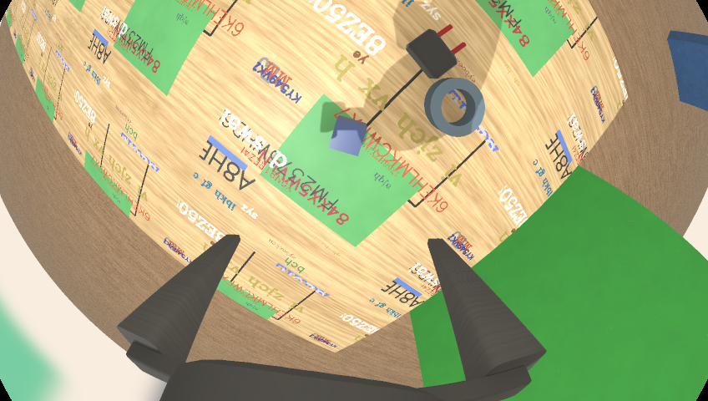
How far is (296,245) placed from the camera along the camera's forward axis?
10.56 inches

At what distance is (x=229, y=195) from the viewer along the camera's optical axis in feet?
0.79

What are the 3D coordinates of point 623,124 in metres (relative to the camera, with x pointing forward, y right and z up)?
(0.721, 1.483, 0.416)

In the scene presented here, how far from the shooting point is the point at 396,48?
179 mm

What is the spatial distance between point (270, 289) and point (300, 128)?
21.5cm

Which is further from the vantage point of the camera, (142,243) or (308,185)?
(142,243)

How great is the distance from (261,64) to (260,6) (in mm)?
57

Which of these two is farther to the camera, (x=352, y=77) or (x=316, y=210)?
(x=316, y=210)

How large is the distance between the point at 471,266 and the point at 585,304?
0.31m

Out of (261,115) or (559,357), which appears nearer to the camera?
(261,115)

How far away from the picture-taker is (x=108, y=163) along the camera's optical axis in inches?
8.56

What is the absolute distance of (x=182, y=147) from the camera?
0.21 meters

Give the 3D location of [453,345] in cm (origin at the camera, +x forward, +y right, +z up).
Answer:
(48.9, 24.0, -34.8)

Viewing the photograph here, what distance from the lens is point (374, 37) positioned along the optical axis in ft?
0.57

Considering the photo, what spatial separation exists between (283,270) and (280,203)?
93 mm

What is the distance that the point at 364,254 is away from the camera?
27.3 centimetres

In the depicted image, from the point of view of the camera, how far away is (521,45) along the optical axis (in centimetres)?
16.8
